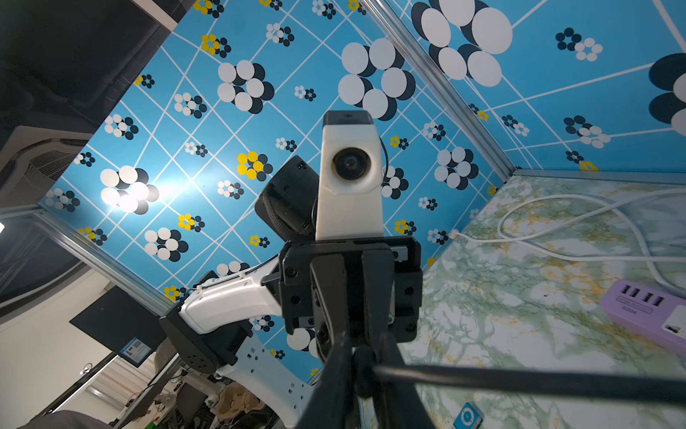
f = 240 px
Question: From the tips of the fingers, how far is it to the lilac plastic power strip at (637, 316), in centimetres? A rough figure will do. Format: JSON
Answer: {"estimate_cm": 41}

